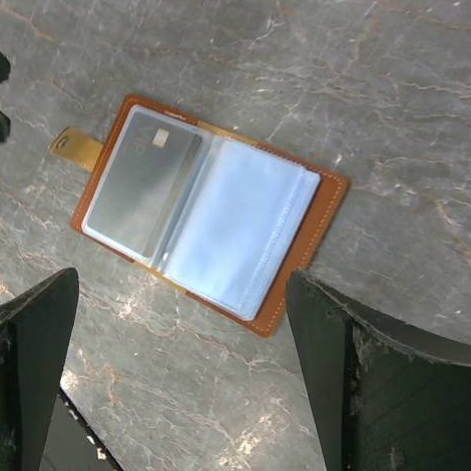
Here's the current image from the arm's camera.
the card holder located at (219,212) est. width (m): 0.100
max dimension of the card holder located at (219,212) (m): 0.158
